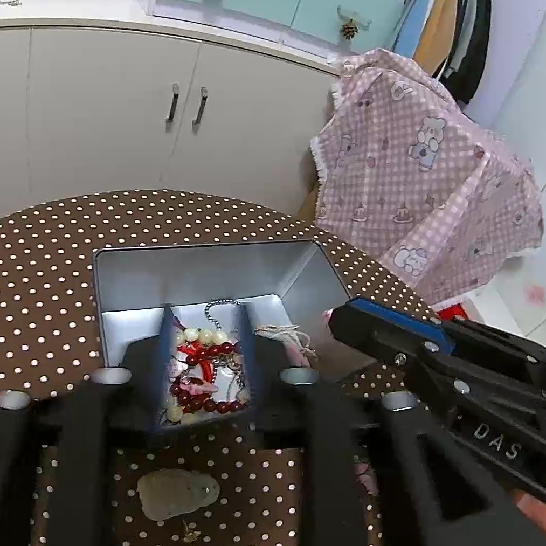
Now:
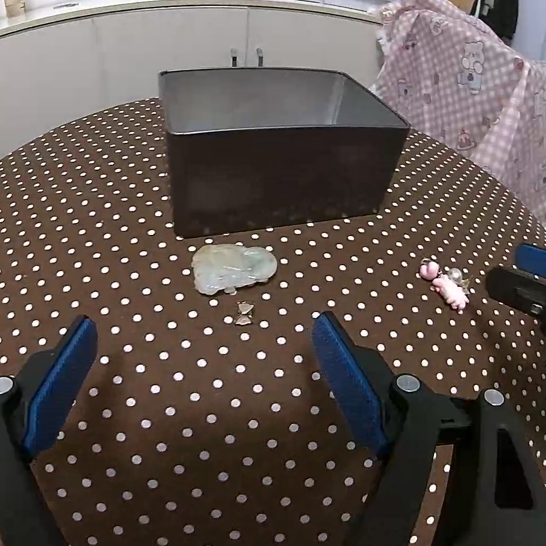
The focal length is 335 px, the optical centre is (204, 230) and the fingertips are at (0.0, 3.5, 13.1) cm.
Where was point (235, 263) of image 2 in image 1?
[180, 492]
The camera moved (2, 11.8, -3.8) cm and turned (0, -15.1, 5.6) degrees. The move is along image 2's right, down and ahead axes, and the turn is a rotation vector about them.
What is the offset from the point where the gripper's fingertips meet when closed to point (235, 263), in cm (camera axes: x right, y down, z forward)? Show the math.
In image 1: (180, 492)
Lens distortion: too large to triangulate
Depth by eye ≈ 16.8 cm
Right of the camera = (x - centre x) × depth / focal length = (235 - 204) × 16.8 / 335 = 1.6 cm
Down from the camera = (y - centre y) × depth / focal length = (263 - 230) × 16.8 / 335 = 1.7 cm
Offset = (right, down, depth) - fingertips = (1.6, 1.7, 16.8) - (0.0, 3.5, 13.1) = (1.6, -1.8, 3.7) cm
Would closing now pinch that exact spot? no
